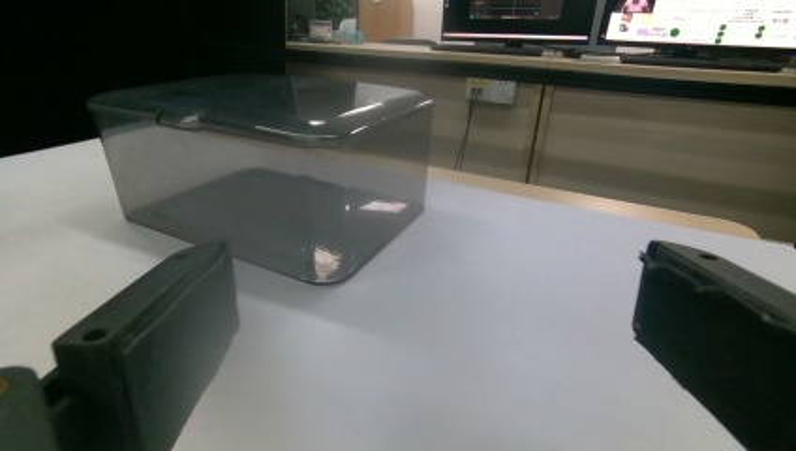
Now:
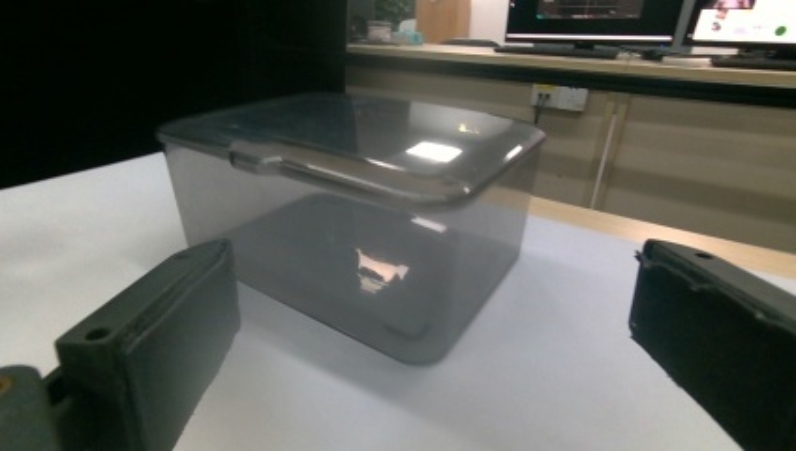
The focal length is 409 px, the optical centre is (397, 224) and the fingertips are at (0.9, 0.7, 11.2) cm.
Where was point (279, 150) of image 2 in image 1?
[199, 110]
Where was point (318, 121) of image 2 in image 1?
[238, 90]
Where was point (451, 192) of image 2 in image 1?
[340, 133]
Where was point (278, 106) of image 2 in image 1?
[204, 82]
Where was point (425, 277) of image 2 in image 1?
[321, 216]
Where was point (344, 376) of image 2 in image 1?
[260, 298]
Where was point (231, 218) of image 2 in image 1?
[164, 183]
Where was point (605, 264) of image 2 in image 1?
[497, 213]
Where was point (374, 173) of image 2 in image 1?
[278, 123]
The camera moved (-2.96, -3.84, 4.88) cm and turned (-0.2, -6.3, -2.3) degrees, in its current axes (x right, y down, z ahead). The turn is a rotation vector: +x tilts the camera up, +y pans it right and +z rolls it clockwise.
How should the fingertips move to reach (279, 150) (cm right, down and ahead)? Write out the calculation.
In image 1: (199, 110)
Lens distortion: small
Corrected for the turn = (199, 110) rotated by (0.2, 6.3, 2.3) degrees = (256, 107)
Shift in y = 107 - 150 = -43 px
Pixels from centre = 107 - 224 = -117 px
Depth = (focal length * move down - pixels from centre * move ahead) / shift = (409 * (-3.84) - (-117) * 4.88) / (-43) = (-1570.56 - (-570.96)) / (-43) = -999.6 / (-43) = 23.2 cm
Right of the camera = (x - centre x) * depth / focal length = (279 - 397) * 23.2 / 409 = -6.7 cm
Down from the camera = (y - centre y) * depth / focal length = (150 - 224) * 23.2 / 409 = -4.2 cm
Offset = (right, down, depth) - fingertips = (-6.7, -4.2, 23.2) - (0.9, 0.7, 11.2) = (-7.6, -4.9, 12.0) cm
Between the fingers? no
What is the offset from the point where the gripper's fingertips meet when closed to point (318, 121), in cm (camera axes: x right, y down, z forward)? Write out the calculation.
In image 1: (238, 90)
Lens distortion: small
Corrected for the turn = (238, 90) rotated by (0.2, 6.3, 2.3) degrees = (293, 88)
Shift in y = 88 - 121 = -33 px
Pixels from centre = 88 - 224 = -136 px
Depth = (focal length * move down - pixels from centre * move ahead) / shift = (409 * (-3.84) - (-136) * 4.88) / (-33) = (-1570.56 - (-663.68)) / (-33) = -906.88 / (-33) = 27.5 cm
Right of the camera = (x - centre x) * depth / focal length = (318 - 397) * 27.5 / 409 = -5.3 cm
Down from the camera = (y - centre y) * depth / focal length = (121 - 224) * 27.5 / 409 = -6.9 cm
Offset = (right, down, depth) - fingertips = (-5.3, -6.9, 27.5) - (0.9, 0.7, 11.2) = (-6.2, -7.6, 16.3) cm
Between the fingers? no
